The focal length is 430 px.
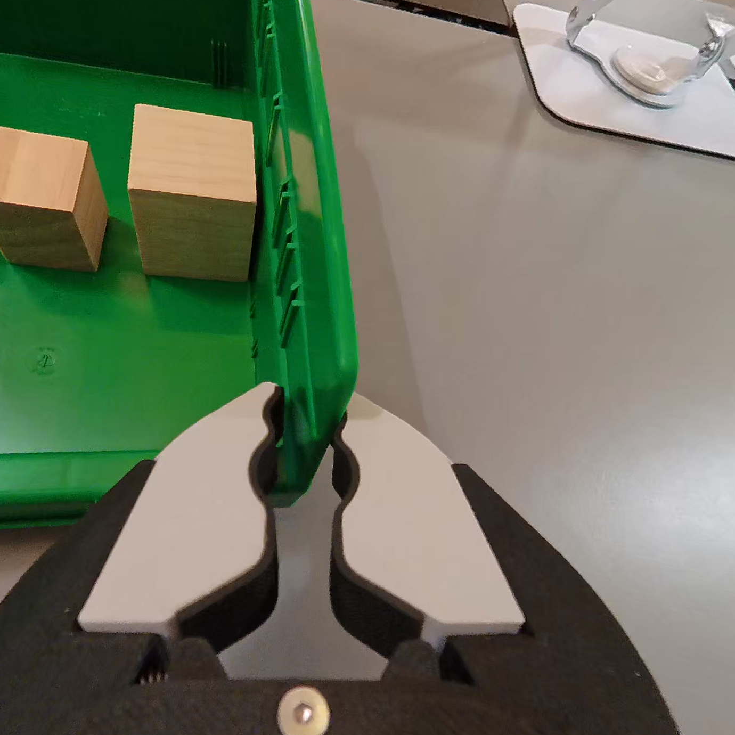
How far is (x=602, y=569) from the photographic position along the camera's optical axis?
0.21 metres

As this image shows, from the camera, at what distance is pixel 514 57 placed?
0.43 metres

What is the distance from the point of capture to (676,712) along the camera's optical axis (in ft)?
0.61

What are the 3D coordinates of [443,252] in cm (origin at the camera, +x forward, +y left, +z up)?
(28.6, -4.2, 6.6)

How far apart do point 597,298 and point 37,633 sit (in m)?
0.33

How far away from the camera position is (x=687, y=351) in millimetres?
306

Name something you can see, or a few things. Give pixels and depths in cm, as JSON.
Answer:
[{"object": "green bin", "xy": [313, 187], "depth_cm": 13.5}]

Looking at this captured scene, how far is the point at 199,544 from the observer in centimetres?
6.8

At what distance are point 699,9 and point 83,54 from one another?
2.183 ft

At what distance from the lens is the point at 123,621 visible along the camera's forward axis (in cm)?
5.5

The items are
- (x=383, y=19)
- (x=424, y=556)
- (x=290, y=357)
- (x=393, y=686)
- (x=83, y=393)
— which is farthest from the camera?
(x=383, y=19)

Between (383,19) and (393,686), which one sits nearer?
(393,686)

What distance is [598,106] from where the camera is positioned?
1.383ft

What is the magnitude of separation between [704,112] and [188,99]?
45.7 centimetres

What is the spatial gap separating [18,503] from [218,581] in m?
0.09

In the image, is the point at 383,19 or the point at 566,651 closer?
the point at 566,651

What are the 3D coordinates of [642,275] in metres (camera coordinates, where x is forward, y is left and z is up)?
(0.331, -0.180, 0.056)

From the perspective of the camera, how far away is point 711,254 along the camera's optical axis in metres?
0.37
